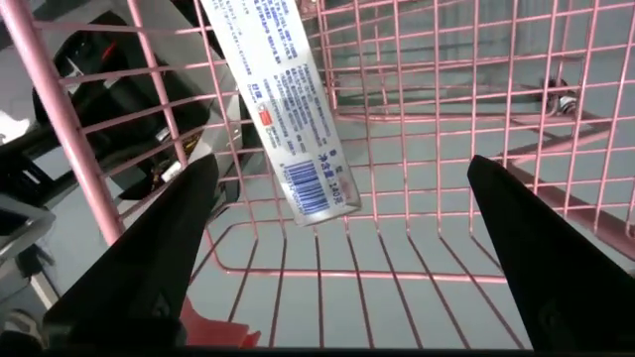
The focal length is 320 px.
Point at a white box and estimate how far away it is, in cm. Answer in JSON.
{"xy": [288, 118], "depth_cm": 17.0}
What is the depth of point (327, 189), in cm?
18.7
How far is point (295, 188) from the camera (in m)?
0.187
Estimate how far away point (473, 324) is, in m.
1.053
